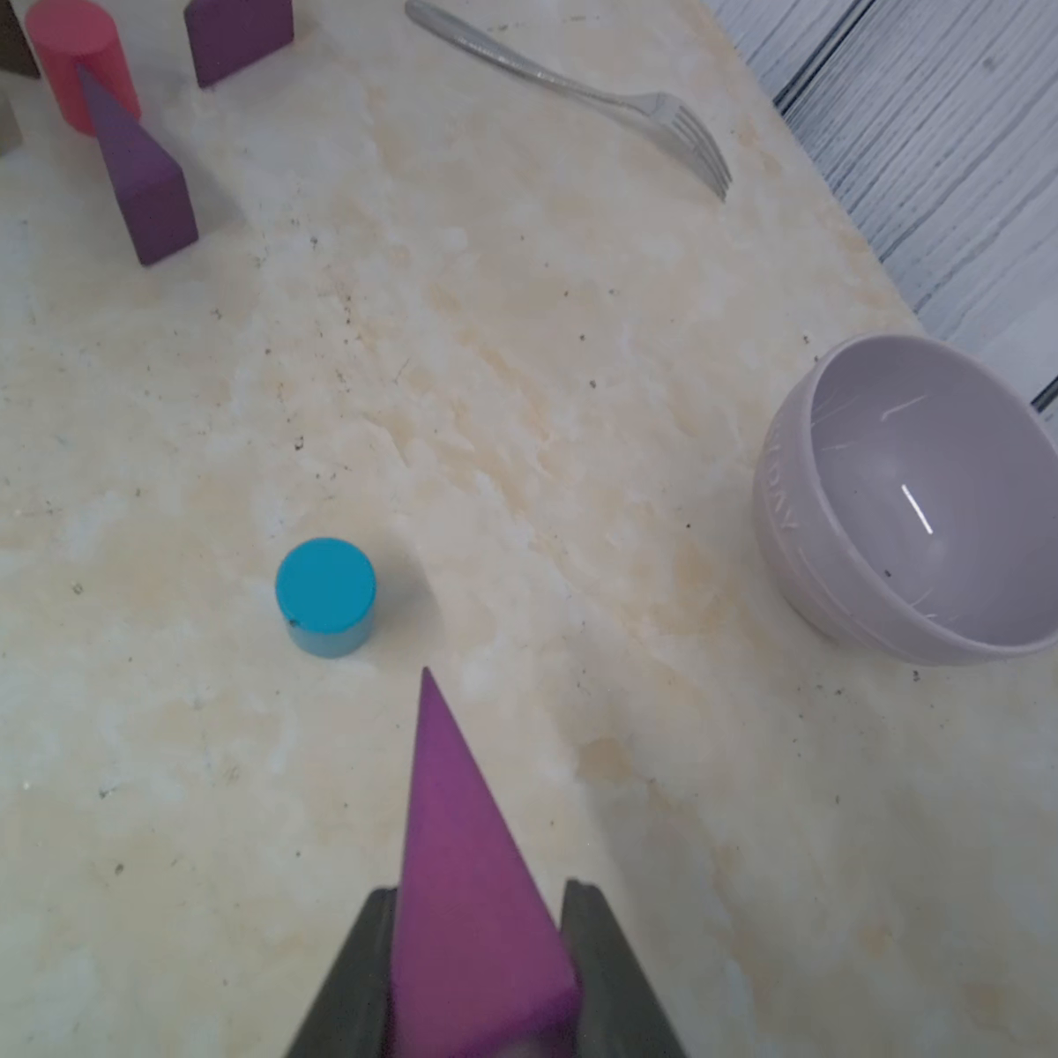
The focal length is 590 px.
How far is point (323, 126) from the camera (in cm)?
28.6
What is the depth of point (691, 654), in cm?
23.3
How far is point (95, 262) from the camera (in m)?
0.234
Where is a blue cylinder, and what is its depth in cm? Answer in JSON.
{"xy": [325, 597], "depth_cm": 17.8}
